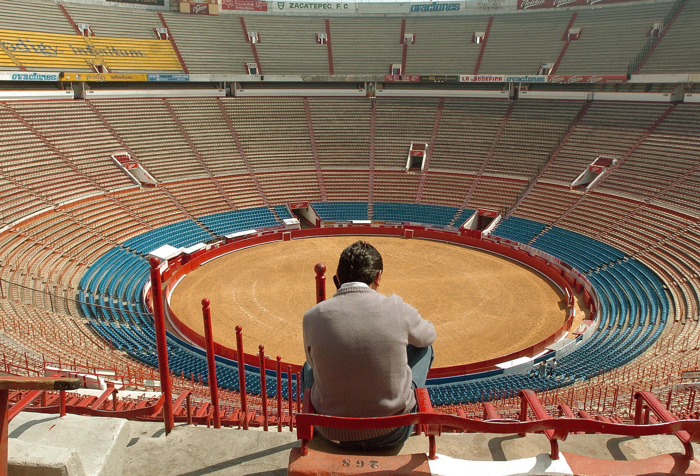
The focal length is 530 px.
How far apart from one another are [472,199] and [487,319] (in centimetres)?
1610

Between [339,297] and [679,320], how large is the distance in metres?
21.5

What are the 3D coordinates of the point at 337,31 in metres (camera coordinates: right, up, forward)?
(-1.29, 20.63, 52.50)

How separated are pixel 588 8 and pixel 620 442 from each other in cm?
5270

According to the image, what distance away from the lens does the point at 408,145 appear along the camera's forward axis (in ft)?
145

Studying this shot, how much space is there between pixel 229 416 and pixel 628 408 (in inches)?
414

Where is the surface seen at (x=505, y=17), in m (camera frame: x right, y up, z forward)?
(15.09, 21.33, 51.06)

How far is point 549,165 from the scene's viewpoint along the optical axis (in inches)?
1547

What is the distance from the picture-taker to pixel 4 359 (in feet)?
45.7

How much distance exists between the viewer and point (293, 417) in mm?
13656

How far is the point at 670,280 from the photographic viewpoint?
968 inches

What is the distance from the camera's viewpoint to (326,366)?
3.97m

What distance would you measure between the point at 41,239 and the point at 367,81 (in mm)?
30702

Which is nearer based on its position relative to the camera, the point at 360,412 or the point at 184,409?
the point at 360,412

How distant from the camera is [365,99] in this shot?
48156mm

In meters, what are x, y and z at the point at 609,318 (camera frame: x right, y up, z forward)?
(11.33, -3.53, 22.97)

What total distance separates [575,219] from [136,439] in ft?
108

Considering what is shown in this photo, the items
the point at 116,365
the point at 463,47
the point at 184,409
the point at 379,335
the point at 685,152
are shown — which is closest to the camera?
the point at 379,335

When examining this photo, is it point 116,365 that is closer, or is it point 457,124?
point 116,365

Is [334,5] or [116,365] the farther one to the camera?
[334,5]

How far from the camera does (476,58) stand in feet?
156

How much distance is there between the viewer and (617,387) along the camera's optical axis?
15.1 meters

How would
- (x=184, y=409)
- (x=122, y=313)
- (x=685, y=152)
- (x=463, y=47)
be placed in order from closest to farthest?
(x=184, y=409), (x=122, y=313), (x=685, y=152), (x=463, y=47)
